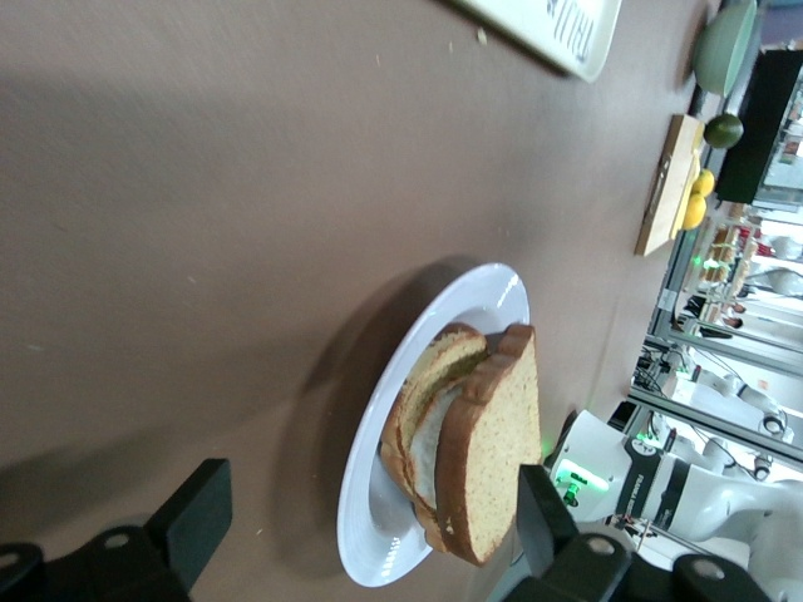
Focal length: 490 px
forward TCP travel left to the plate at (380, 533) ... 12.5 centimeters
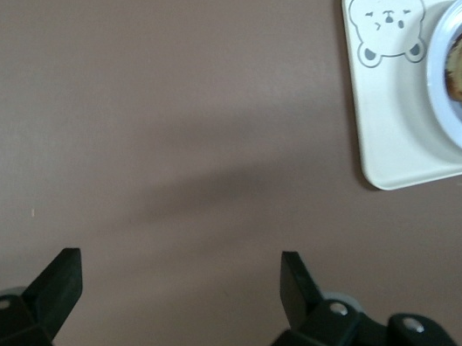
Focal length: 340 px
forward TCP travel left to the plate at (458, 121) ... 26.1 centimeters
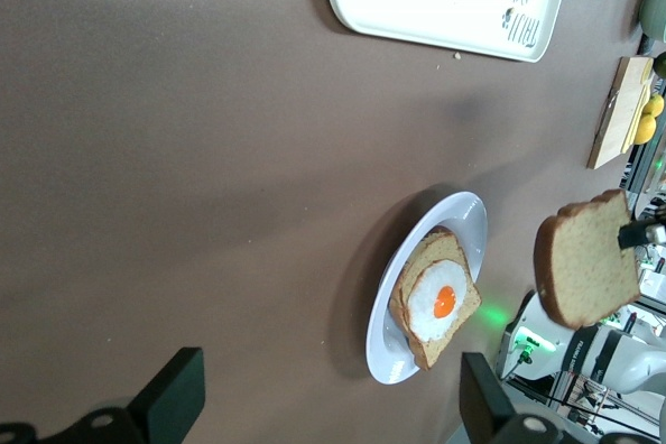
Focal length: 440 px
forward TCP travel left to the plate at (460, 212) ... 29.4 centimeters
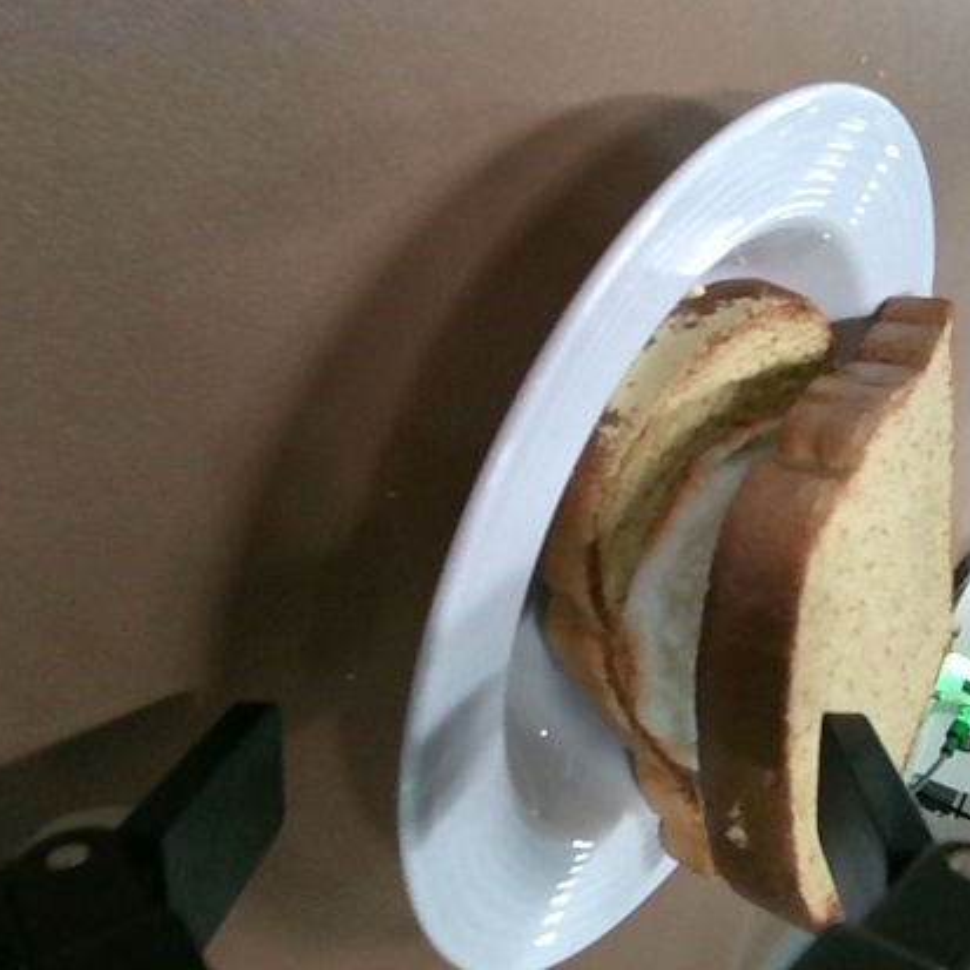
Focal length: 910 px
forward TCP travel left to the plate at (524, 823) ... 3.1 centimeters
